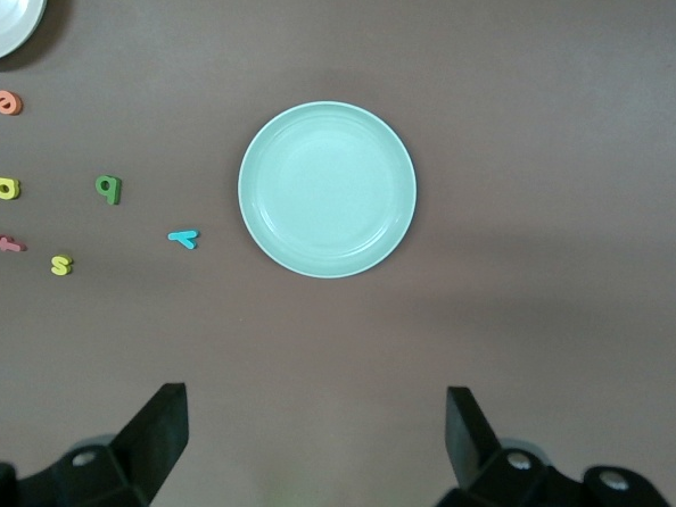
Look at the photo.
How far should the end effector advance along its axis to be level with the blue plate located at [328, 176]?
around 14.0 in
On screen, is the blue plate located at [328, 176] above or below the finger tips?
above
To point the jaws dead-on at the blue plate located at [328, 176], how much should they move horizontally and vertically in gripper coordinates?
0.4 in left, 3.4 in up
